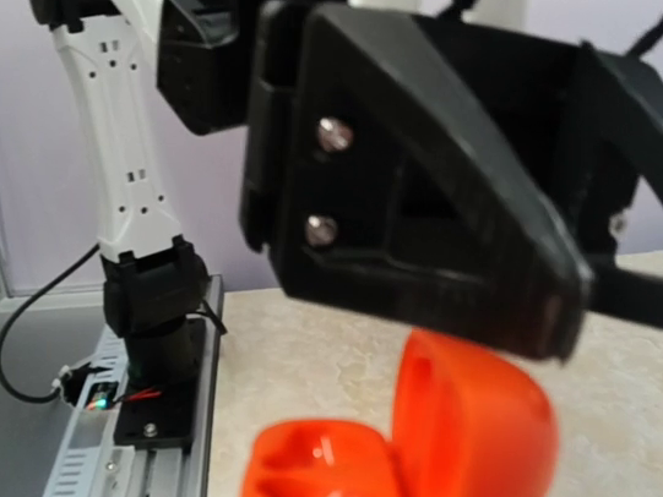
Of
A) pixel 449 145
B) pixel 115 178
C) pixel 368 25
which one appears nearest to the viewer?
pixel 449 145

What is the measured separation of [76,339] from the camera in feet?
2.185

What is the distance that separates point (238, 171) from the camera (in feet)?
2.456

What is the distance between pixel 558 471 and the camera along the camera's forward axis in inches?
18.23

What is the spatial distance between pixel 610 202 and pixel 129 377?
52.7cm

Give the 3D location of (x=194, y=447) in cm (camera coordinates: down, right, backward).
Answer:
(16.7, -11.5, -50.4)

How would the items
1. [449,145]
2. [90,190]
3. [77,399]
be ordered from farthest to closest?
[90,190] > [77,399] > [449,145]

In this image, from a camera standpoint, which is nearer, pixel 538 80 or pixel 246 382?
pixel 538 80

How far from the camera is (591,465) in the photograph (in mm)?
464

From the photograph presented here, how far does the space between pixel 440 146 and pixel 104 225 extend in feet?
1.437

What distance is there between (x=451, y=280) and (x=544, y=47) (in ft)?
0.239

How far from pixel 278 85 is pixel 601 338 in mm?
582

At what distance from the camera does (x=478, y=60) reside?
0.137m

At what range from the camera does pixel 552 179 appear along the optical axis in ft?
0.501

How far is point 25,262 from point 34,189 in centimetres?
10.5

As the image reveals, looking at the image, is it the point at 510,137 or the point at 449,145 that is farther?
the point at 510,137

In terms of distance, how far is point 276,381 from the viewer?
589 millimetres

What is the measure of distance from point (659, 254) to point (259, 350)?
55.4 centimetres

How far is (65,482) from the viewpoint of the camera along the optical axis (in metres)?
0.465

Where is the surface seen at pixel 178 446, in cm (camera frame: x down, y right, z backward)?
(16.7, -12.9, -50.5)

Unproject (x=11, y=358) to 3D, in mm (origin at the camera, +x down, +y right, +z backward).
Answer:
(121, -351, -634)

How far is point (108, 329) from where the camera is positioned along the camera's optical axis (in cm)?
68.1

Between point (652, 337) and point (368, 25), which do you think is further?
point (652, 337)
